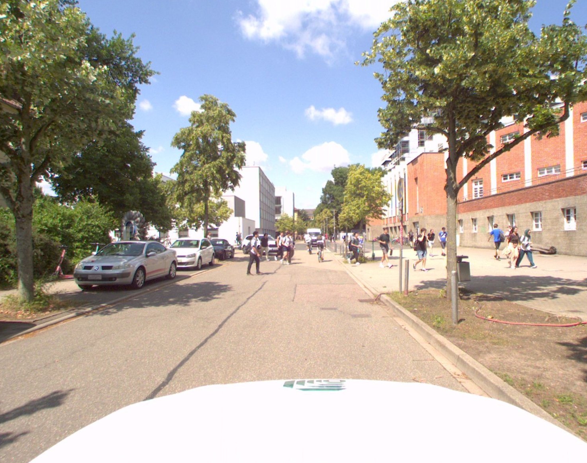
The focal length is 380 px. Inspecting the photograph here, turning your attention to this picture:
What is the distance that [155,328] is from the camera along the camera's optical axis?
6745mm

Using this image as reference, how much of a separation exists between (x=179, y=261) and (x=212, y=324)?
34.1 ft

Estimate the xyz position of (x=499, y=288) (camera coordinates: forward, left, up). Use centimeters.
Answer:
(983, -541, -148)

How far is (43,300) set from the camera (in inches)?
328

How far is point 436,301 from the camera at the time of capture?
7.84 meters

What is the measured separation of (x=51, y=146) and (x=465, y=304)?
9883mm

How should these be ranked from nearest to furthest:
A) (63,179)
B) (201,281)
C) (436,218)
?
(63,179) → (201,281) → (436,218)

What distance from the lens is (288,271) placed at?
57.2 ft

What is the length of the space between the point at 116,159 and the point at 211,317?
986 inches

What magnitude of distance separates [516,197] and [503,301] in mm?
20880

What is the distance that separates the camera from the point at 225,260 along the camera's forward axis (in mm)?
24459

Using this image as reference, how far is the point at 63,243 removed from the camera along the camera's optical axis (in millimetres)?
15464

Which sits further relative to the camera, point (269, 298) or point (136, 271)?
point (136, 271)

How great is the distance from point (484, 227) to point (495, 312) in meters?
26.2

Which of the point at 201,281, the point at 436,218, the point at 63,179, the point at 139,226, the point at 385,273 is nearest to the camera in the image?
the point at 63,179

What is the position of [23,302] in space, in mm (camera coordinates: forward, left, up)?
(8030, 5447, -1430)

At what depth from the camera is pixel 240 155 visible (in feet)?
70.4

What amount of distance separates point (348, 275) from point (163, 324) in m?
9.58

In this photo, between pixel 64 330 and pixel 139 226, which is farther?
pixel 139 226

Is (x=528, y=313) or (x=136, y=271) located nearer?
(x=528, y=313)

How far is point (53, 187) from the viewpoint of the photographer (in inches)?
1192

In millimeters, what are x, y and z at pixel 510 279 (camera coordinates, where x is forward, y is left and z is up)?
(11510, -6667, -1453)

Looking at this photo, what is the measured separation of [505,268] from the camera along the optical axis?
15.0 m
